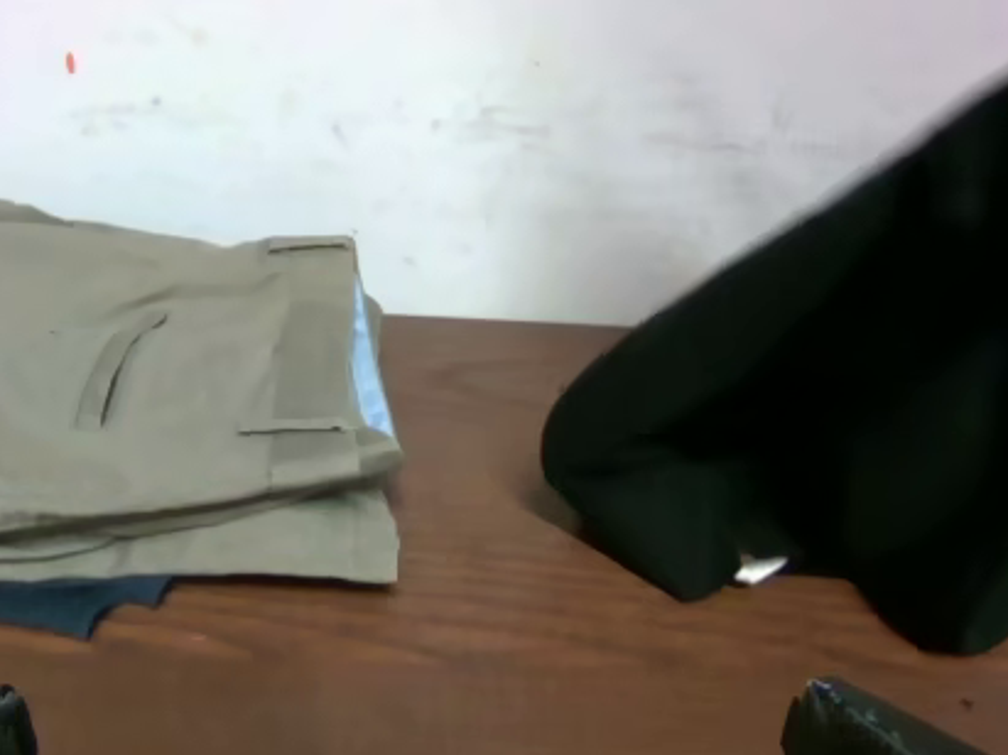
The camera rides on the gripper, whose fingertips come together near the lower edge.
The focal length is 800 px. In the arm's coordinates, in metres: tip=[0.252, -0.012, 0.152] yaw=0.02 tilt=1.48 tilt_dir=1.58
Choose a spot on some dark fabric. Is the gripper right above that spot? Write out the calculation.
Dark fabric: at (840, 417)
Spot straight below the gripper: below the picture
Offset right in the picture ≈ 0.186 m
Offset up in the picture ≈ 0.223 m
Picture right, in the arm's axes = (cos(yaw), sin(yaw)) = (cos(0.02), sin(0.02)) = (1.000, 0.020)
Picture up, in the arm's axes = (-sin(yaw), cos(yaw)) = (-0.020, 1.000)
Move = offset right × picture right + offset up × picture up = 0.186 × (1.000, 0.020) + 0.223 × (-0.020, 1.000) = (0.182, 0.227) m
Goal = tip + move = (0.252, -0.012) + (0.182, 0.227) = (0.434, 0.215) m
Distance to move = √(0.182² + 0.227²) = 0.291 m
Lined up (within 0.02 m)? 0.291 ≥ 0.02, so no
